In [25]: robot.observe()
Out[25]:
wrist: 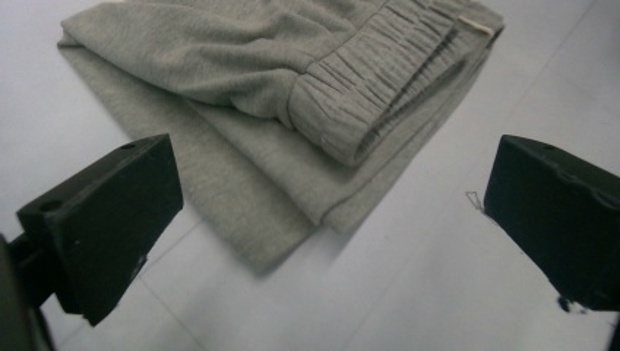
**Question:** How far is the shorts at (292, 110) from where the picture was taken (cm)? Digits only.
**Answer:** 15.7

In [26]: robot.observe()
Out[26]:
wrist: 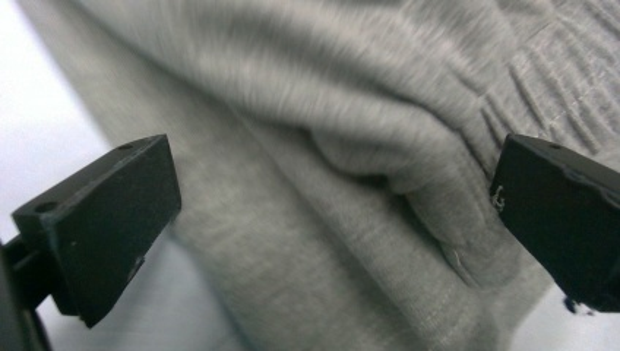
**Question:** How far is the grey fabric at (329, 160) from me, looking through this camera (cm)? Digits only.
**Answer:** 8.3

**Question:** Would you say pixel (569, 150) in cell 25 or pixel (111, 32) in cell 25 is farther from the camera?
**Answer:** pixel (569, 150) in cell 25

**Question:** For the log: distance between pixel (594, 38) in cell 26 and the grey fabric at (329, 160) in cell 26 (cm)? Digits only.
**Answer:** 8.3

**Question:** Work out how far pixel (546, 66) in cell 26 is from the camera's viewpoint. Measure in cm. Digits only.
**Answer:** 8.9

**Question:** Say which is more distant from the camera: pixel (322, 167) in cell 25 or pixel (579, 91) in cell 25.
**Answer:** pixel (579, 91) in cell 25

